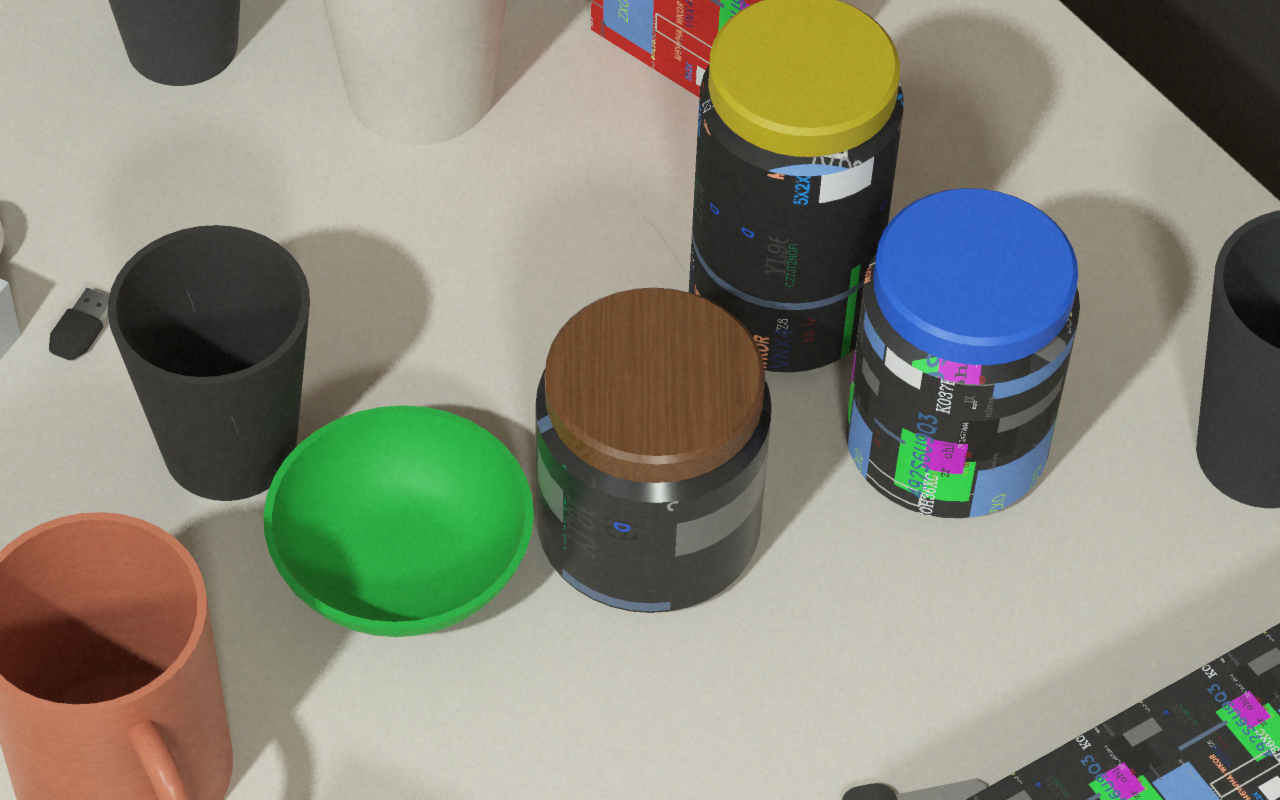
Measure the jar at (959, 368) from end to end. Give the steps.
Physical size: about 12.4 cm
Opposite edges: (935, 516), (989, 190)
Apparent size = sqrt((989 - 935)^2 + (516 - 190)^2) = 330 px
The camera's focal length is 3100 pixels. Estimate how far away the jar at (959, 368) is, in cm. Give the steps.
Depth = focal length * physical size / apparent size = 3100 * 12.4 / 330 = 116.5 cm
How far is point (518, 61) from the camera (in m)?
1.275
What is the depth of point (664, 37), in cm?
125.3
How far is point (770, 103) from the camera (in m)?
1.077
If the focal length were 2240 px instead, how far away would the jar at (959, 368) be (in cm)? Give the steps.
Depth = focal length * physical size / apparent size = 2240 * 12.4 / 330 = 84.2 cm
